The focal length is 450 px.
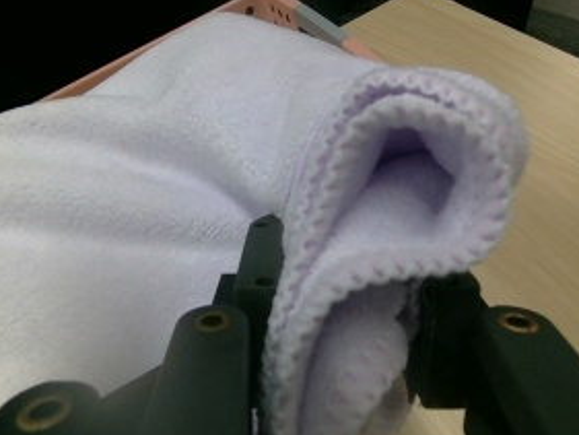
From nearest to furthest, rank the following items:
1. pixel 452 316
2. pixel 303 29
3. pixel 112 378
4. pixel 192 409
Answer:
pixel 192 409 → pixel 452 316 → pixel 112 378 → pixel 303 29

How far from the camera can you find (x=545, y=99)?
0.359 meters

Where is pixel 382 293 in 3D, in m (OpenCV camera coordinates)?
(0.016, 0.013, 0.077)

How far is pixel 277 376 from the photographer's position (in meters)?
0.071

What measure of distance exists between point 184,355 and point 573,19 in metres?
1.766

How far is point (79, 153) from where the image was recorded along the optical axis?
0.542ft

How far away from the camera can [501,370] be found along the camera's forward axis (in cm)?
6.1

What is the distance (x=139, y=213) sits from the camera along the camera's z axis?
147 mm

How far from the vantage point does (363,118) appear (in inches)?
2.68

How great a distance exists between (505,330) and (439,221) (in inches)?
0.77

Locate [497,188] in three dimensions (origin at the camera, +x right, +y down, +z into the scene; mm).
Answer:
(30, -4, 65)

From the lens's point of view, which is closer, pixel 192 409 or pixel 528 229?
pixel 192 409

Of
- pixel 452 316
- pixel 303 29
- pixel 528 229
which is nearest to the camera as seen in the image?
pixel 452 316

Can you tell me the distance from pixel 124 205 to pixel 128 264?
0.065 feet

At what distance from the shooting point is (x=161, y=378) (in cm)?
5.8

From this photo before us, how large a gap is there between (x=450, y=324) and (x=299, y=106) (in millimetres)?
84

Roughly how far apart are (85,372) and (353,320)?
8.9cm

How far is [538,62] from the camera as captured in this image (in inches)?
15.27

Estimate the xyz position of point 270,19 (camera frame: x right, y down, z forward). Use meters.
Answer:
(-0.018, -0.196, 0.445)

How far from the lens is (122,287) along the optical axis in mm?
139

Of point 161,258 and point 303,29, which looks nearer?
point 161,258

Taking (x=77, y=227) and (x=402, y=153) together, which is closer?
(x=402, y=153)

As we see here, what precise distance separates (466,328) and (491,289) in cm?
22.2
